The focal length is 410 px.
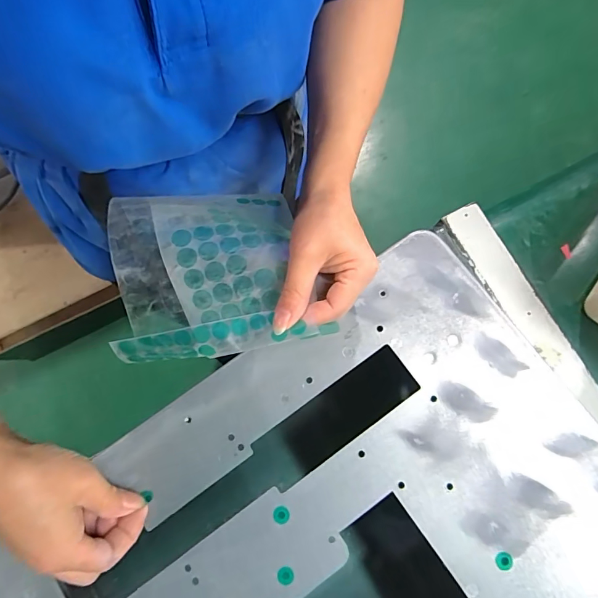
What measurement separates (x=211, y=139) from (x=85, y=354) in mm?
1153

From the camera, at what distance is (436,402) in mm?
313

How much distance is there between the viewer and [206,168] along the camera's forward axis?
14.88 inches

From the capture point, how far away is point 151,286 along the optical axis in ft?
0.975

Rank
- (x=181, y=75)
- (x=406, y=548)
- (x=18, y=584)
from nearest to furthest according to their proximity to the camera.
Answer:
(x=181, y=75), (x=18, y=584), (x=406, y=548)

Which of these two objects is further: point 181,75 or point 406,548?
point 406,548

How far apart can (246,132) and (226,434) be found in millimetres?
266

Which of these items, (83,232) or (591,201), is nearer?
(83,232)

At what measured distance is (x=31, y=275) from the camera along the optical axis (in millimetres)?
1113

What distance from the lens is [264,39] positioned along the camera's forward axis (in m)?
0.242

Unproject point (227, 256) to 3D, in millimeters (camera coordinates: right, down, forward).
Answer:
(-51, -30, 292)

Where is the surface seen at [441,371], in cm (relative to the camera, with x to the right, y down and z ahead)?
(10.9, 5.5, 31.6)

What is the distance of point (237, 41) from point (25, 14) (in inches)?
3.93

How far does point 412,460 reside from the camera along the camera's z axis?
0.305 meters

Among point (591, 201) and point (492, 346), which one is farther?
point (591, 201)

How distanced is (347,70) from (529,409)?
0.285 m

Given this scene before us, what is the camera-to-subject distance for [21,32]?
183mm

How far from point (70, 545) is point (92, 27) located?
27.9cm

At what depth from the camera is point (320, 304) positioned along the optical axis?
277 millimetres

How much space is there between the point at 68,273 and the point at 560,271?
115.0cm

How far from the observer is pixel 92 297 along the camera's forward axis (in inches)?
44.57

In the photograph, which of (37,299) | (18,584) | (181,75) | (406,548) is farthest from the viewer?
(37,299)

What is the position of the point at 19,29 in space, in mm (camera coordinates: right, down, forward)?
(-123, -119, 182)
